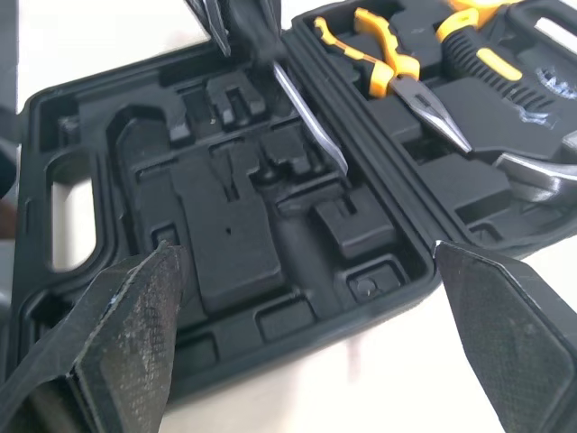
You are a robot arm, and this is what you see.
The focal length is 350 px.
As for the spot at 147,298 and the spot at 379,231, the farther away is the spot at 379,231.
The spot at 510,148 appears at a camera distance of 180 mm.
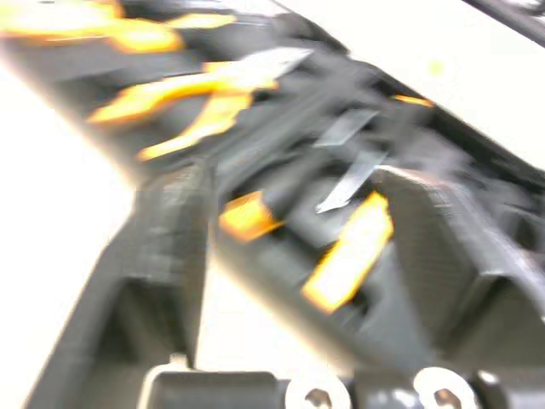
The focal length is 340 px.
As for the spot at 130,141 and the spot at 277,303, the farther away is the spot at 130,141.
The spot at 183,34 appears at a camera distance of 260 mm.
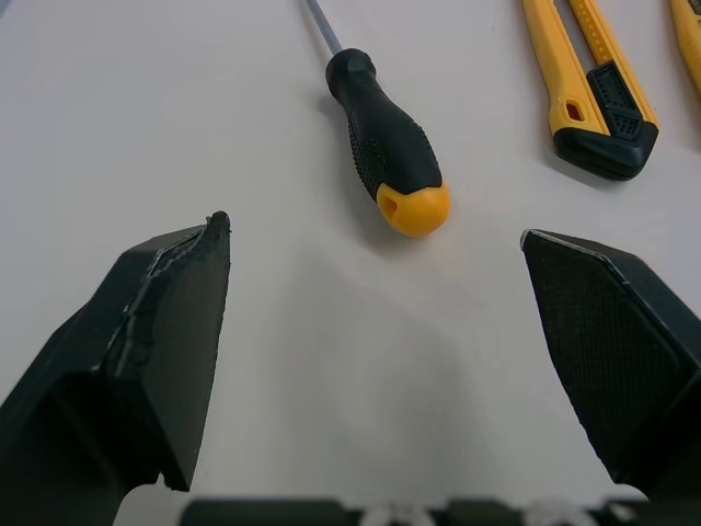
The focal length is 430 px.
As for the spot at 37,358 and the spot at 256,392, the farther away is the spot at 256,392.
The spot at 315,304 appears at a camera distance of 133 mm.
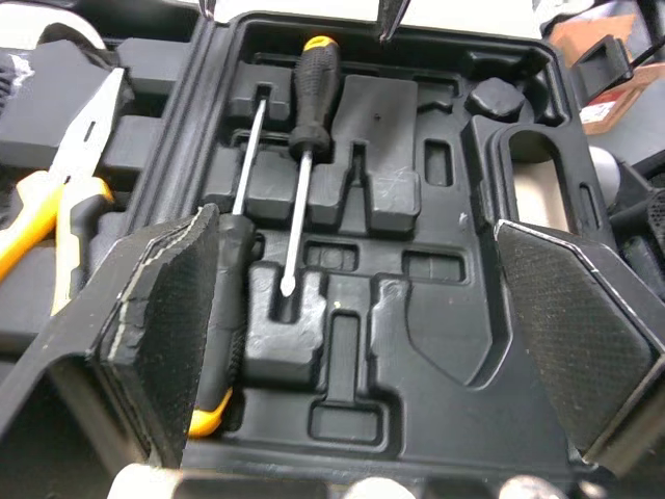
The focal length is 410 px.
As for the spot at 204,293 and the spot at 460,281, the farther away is the spot at 460,281.
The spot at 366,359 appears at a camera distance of 152 mm.
